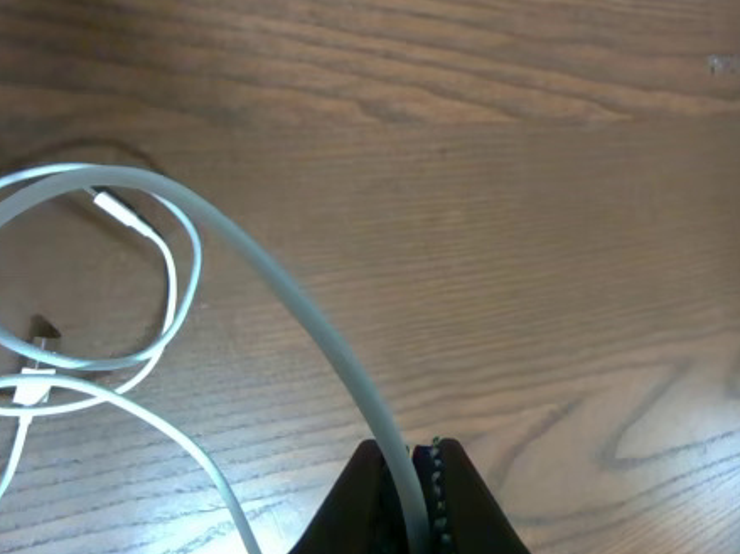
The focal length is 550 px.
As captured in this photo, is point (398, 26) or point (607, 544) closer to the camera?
point (398, 26)

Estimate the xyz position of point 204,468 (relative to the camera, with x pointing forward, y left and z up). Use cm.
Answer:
(25.3, 7.4, -8.7)

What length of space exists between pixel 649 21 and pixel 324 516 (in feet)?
1.45

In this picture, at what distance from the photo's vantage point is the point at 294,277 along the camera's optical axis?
274 millimetres

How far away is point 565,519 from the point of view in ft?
1.10

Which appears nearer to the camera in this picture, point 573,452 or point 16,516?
point 16,516

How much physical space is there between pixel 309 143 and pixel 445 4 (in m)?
0.12

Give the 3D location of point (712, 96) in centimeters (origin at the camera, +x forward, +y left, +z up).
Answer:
(41.2, -27.1, 14.3)

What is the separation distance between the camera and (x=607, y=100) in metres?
0.37

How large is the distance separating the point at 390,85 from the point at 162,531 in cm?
24.5

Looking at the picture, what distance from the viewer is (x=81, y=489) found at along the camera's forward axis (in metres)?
0.23

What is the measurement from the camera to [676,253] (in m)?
0.39

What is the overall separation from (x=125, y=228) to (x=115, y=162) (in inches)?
1.13

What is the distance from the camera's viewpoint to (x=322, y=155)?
0.28 meters

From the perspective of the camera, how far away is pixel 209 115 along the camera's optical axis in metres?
0.26

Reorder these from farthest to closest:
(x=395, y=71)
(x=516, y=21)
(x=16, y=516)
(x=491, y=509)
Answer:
(x=516, y=21) > (x=395, y=71) > (x=16, y=516) > (x=491, y=509)

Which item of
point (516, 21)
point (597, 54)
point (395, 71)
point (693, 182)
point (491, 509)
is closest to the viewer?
point (491, 509)

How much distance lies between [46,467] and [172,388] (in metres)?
0.06

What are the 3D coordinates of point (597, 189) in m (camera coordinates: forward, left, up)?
(0.358, -0.153, 0.059)

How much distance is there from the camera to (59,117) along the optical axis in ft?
0.78

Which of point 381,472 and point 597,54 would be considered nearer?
point 381,472

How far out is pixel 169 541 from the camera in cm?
24.6

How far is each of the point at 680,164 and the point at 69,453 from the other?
0.42 meters
